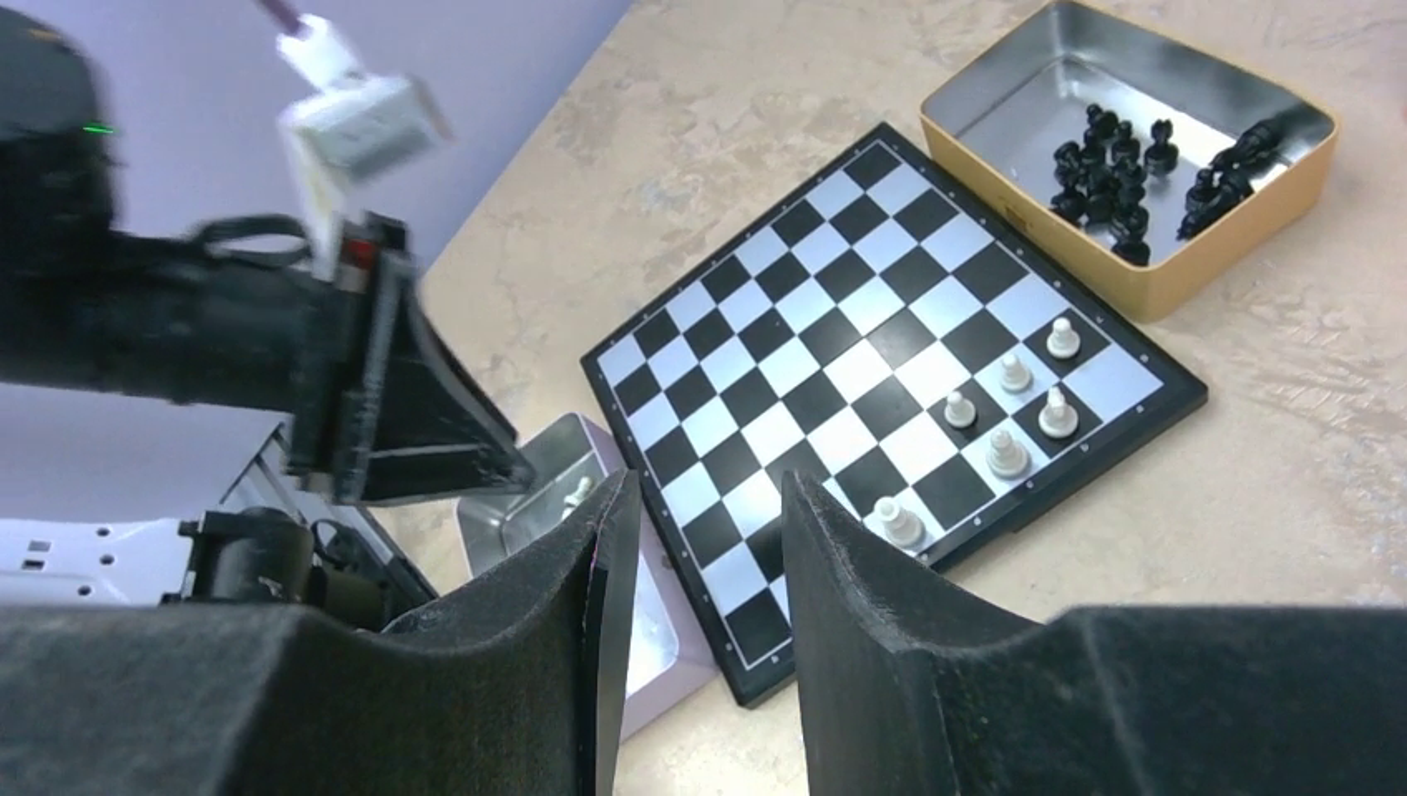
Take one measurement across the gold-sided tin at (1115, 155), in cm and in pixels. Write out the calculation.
Physical size ≈ 13.5 cm
Endpoints: (1041, 246), (1201, 52)
Size in the image = √((1201 − 1041)² + (246 − 52)²) = 251 px
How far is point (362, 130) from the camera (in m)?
0.23
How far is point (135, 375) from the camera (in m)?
0.24
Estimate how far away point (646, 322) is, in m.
0.53
